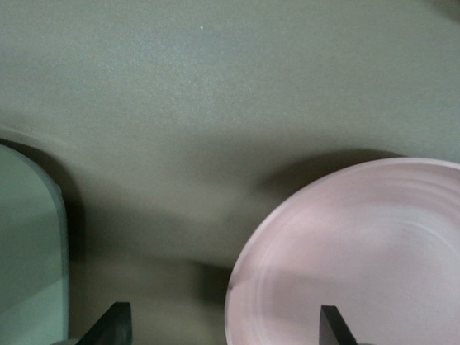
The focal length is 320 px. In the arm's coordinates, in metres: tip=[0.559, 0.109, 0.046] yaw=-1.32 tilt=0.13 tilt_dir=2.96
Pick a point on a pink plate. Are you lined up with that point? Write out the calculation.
Pink plate: pixel (396, 241)
Spot straight below the gripper: (232, 293)
Offset right in the image ≈ 0.103 m
Offset up in the image ≈ 0.027 m
Image right, in the arm's axes = (cos(yaw), sin(yaw)) = (cos(-1.32), sin(-1.32)) = (0.248, -0.969)
Image up, in the arm's axes = (-sin(yaw), cos(yaw)) = (0.969, 0.248)
Move = offset right × image right + offset up × image up = 0.103 × (0.248, -0.969) + 0.027 × (0.969, 0.248) = (0.052, -0.093) m
Goal = tip + move = (0.559, 0.109) + (0.052, -0.093) = (0.611, 0.016) m
Length of the move = √(0.052² + (-0.093)²) = 0.107 m
Lined up (within 0.02 m)? 0.107 ≥ 0.02, so no
